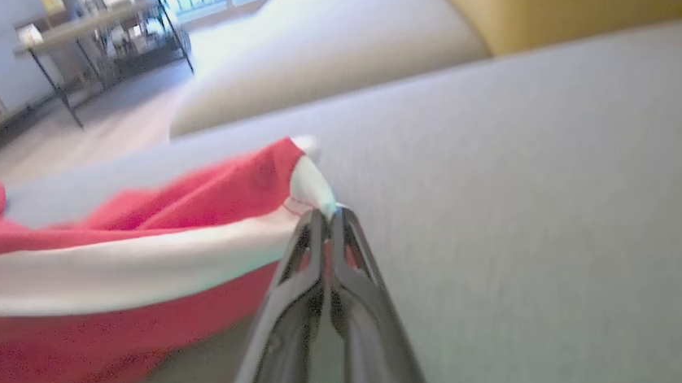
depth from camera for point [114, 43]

2.874 meters

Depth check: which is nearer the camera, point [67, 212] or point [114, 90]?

Point [67, 212]

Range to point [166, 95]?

2.153 meters

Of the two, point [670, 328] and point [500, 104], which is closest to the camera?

Point [670, 328]

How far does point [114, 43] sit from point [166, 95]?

1.172 meters

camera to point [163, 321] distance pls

0.175 meters

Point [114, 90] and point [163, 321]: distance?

2.904 meters

